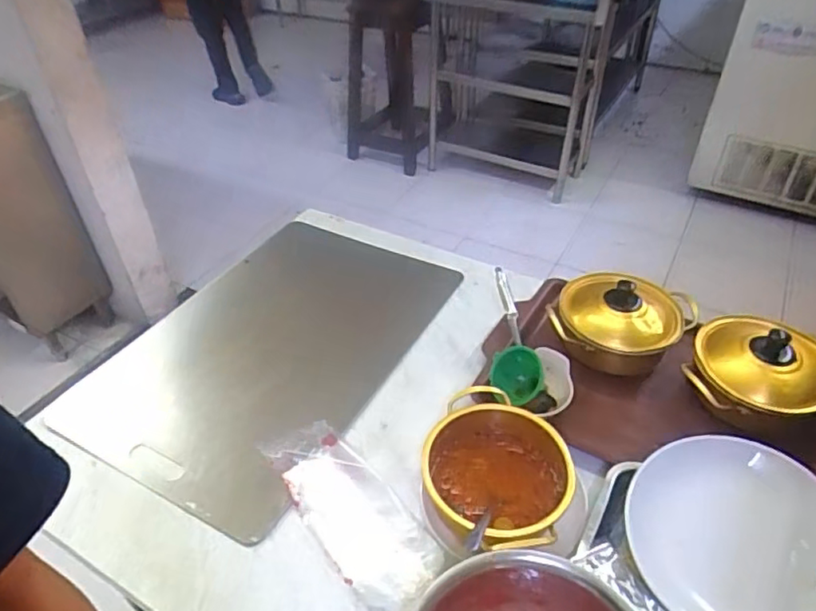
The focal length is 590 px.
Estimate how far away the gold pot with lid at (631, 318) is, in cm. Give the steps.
Edges: (546, 316), (698, 316)
Physical size ~ 22.9 cm
Size in the image = 698 - 546 = 152 px
Depth = focal length * physical size / size in the image = 590 * 22.9 / 152 = 88.9 cm
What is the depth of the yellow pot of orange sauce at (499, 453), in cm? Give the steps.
Edges: (496, 387), (496, 550)
Physical size ~ 19.6 cm
Size in the image = 550 - 387 = 163 px
Depth = focal length * physical size / size in the image = 590 * 19.6 / 163 = 70.9 cm
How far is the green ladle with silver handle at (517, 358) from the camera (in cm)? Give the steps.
Edges: (502, 268), (502, 390)
Physical size ~ 18.0 cm
Size in the image = 390 - 268 = 122 px
Depth = focal length * physical size / size in the image = 590 * 18.0 / 122 = 87.0 cm
